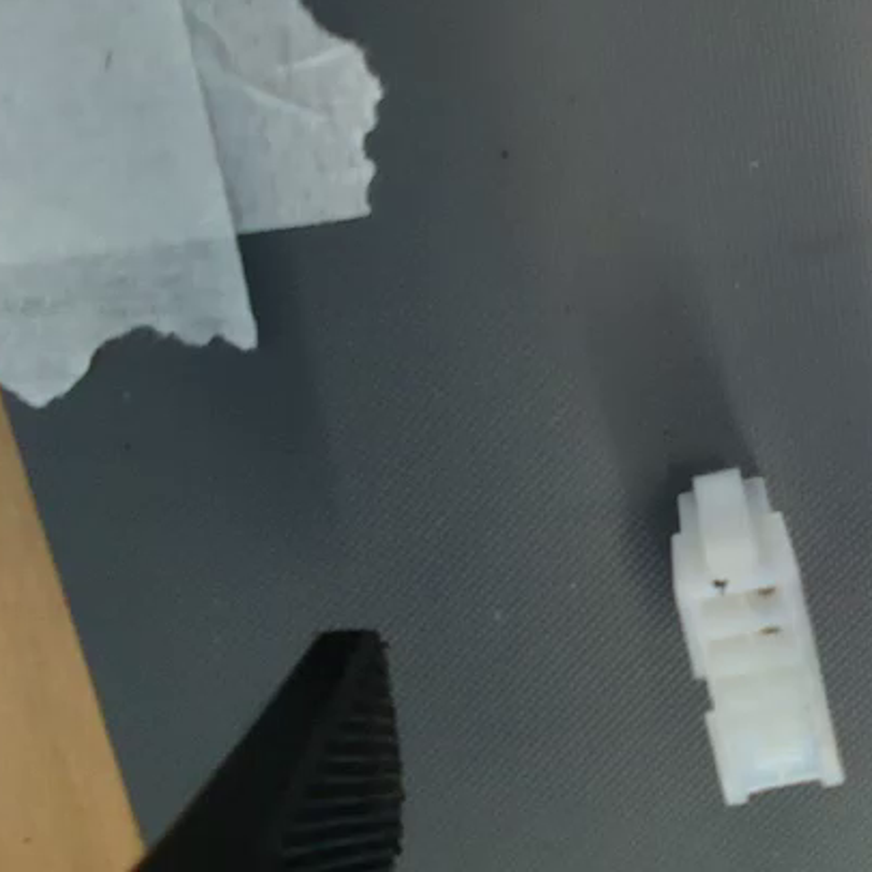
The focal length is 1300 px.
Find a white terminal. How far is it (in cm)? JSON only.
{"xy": [750, 658], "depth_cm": 12.5}
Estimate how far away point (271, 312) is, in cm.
13.9
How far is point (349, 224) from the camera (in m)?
0.136
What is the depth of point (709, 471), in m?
0.144
